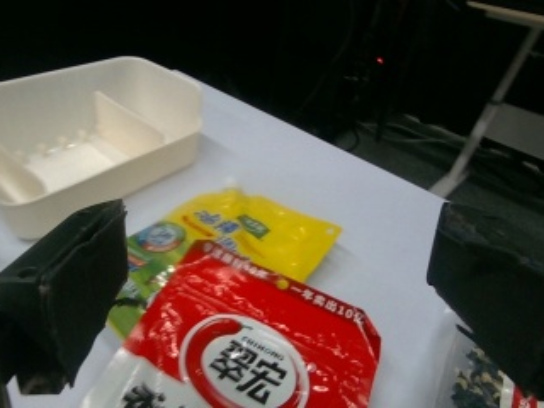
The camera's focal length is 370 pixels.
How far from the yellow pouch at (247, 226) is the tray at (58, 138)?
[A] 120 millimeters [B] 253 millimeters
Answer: [B]
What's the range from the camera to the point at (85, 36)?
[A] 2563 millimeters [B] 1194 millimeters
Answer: [B]
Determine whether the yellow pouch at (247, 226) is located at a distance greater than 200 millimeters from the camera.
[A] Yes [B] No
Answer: [A]
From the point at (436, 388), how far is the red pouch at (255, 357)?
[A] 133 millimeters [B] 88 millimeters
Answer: [A]
